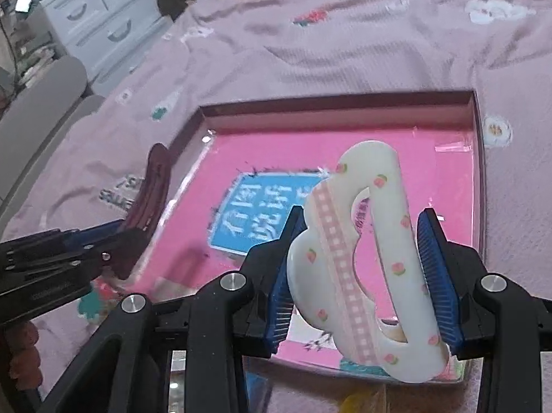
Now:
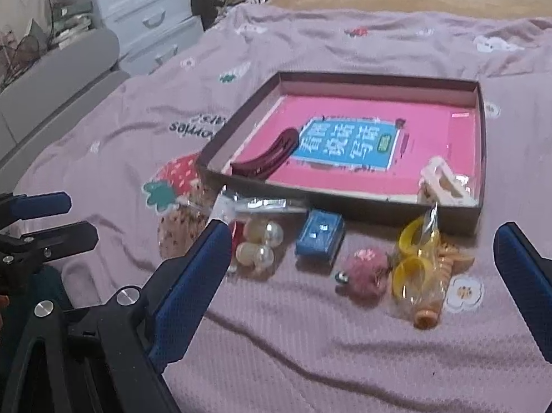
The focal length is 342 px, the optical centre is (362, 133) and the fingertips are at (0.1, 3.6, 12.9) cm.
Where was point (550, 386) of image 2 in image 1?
out of view
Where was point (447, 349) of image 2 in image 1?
out of view
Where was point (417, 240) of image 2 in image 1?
out of view
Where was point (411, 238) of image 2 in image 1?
out of view
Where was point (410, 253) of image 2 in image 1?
out of view
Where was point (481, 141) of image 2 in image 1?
[480, 201]
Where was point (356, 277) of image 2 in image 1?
out of view
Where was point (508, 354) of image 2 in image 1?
out of view
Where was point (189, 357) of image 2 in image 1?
out of view
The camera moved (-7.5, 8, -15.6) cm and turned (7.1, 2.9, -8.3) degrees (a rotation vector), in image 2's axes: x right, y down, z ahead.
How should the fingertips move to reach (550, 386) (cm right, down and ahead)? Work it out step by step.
Match in image 1: out of view, so can't triangulate
Depth by eye ≈ 15.6 cm
Right of the camera ≈ 12.6 cm
Down from the camera ≈ 17.1 cm
From the fingertips = (right, down, depth) − fingertips = (12.6, 17.1, 15.6) − (0.1, 3.6, 12.9) = (12.5, 13.5, 2.7) cm
Between the fingers? no
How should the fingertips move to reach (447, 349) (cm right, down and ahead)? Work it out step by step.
Match in image 1: out of view, so can't triangulate
Depth by eye ≈ 19.7 cm
Right of the camera ≈ 5.9 cm
Down from the camera ≈ 15.1 cm
From the fingertips = (right, down, depth) − fingertips = (5.9, 15.1, 19.7) − (0.1, 3.6, 12.9) = (5.8, 11.5, 6.8) cm
Between the fingers? no
